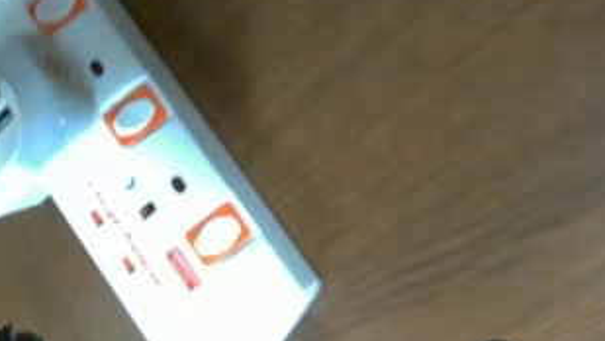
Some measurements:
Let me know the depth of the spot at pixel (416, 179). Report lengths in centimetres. 23.2
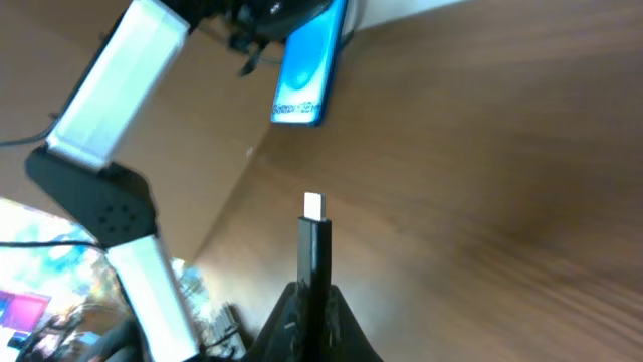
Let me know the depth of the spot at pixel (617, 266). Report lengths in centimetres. 27.3
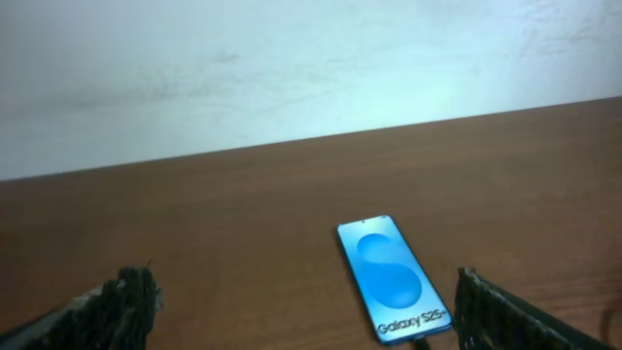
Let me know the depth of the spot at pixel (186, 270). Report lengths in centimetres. 38.6
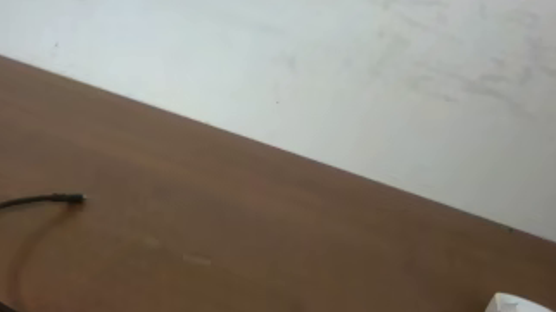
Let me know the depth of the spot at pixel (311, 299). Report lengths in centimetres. 41.3
